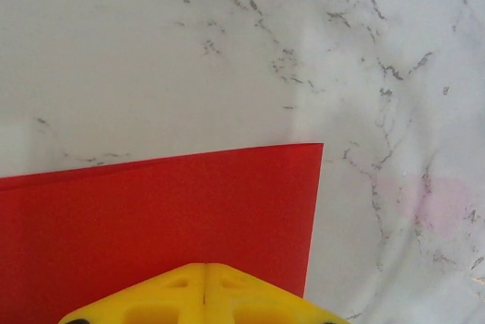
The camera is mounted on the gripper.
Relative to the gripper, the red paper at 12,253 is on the left.
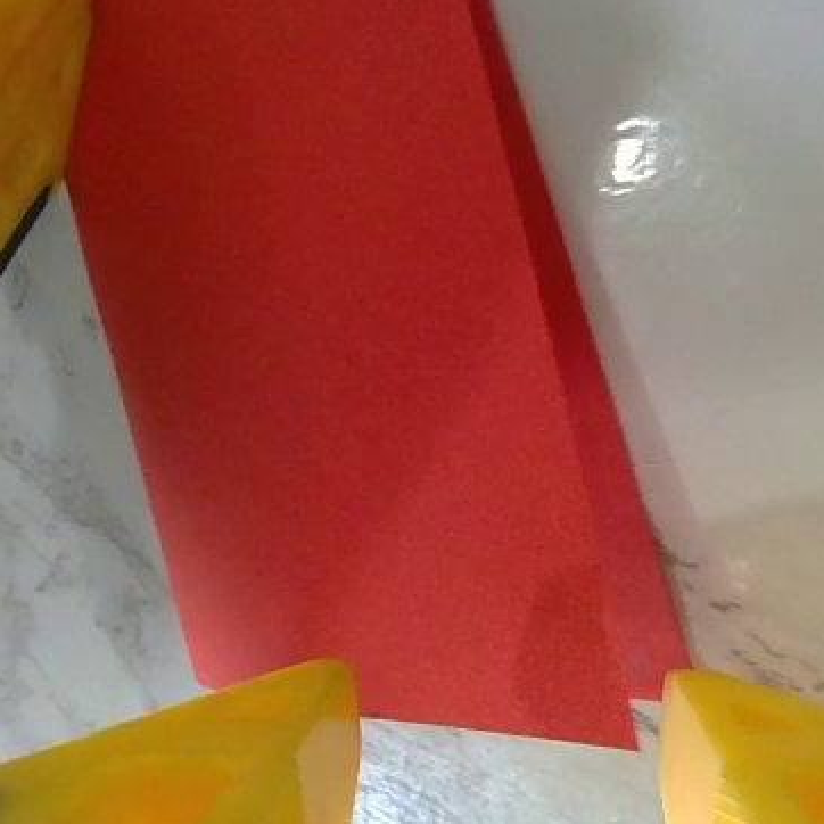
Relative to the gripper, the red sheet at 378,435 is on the left.
